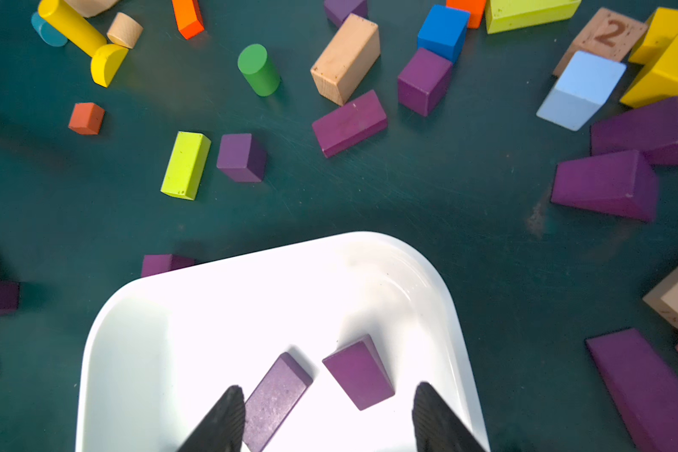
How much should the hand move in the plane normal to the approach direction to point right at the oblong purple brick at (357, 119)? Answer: 2.8 centimetres right, then 6.6 centimetres up
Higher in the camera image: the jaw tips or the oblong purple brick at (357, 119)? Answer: the oblong purple brick at (357, 119)
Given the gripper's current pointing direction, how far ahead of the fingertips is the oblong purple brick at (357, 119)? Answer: 19.5 centimetres
